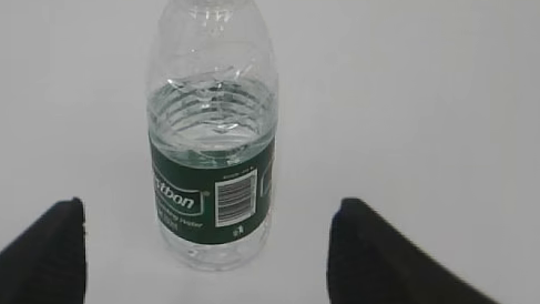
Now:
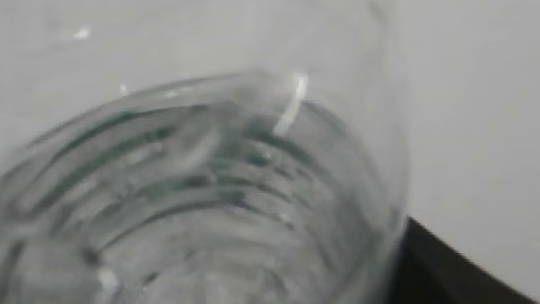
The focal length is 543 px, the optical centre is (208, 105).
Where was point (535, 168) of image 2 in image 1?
[379, 135]
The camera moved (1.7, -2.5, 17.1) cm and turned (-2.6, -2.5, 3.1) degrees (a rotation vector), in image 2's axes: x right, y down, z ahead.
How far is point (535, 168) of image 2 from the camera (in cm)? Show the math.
Match in image 1: (379, 135)
Lens distortion: small
With the camera's turn undone = (379, 135) rotated by (2.6, 2.5, -3.1) degrees = (406, 101)
Parallax in x = 406 − 535 = -129 px
Pixels from centre = 406 − 208 = 198 px
Depth = (focal length × move right − pixels from centre × move ahead) / parallax = (543 × 1.7 − 198 × 17.1) / (-129) = (923.1 − 3385.8) / (-129) = -2462.7 / (-129) = 19.1 cm
